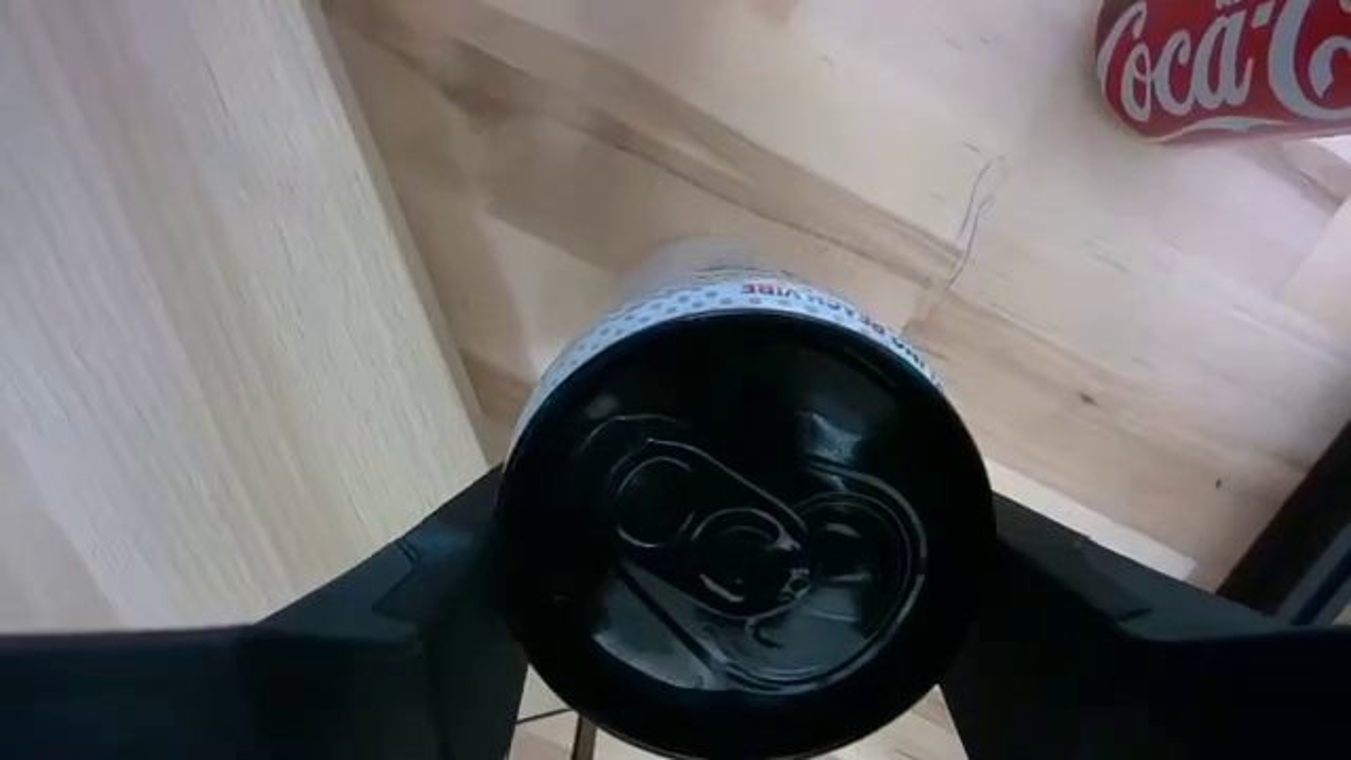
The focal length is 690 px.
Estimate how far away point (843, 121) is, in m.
0.210
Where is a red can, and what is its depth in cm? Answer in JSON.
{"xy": [1221, 70], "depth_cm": 15.5}
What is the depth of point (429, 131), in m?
0.213
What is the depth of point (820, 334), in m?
0.074
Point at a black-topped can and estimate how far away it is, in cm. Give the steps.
Location: (748, 520)
Edge pixels: (527, 412), (961, 638)
Apparent size = sqrt((961 - 527)^2 + (638 - 412)^2) = 489 px
True size: about 5.7 cm
Distance from the camera = focal length * true size / apparent size = 690 * 5.7 / 489 = 8.0 cm
